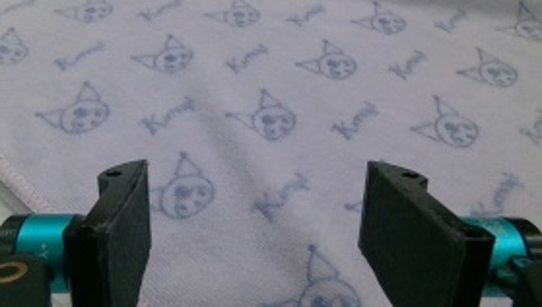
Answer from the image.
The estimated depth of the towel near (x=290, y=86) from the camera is 211 millimetres.
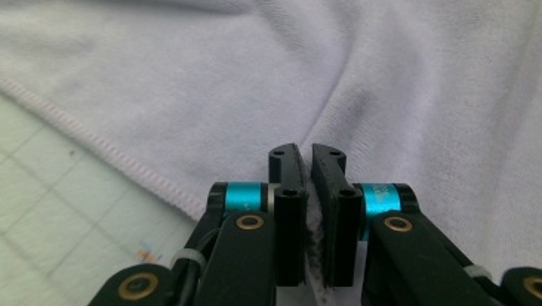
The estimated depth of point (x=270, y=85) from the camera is 132 millimetres.
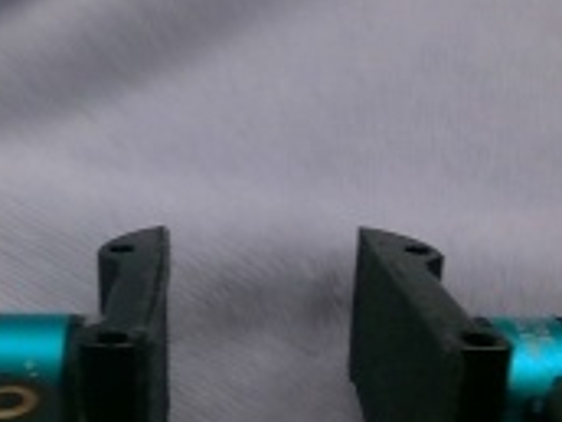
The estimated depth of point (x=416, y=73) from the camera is 151 millimetres.
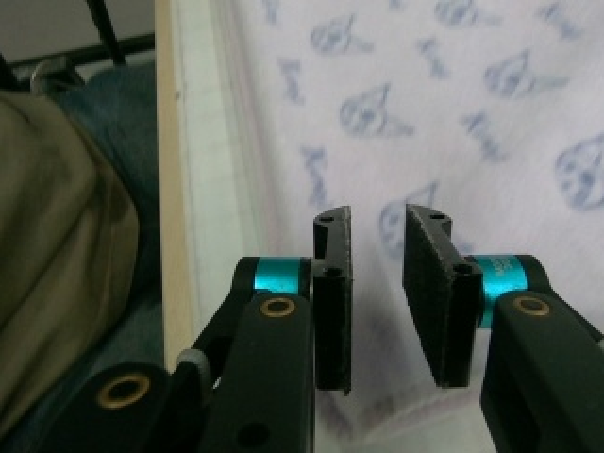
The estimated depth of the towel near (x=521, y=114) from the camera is 162 millimetres.
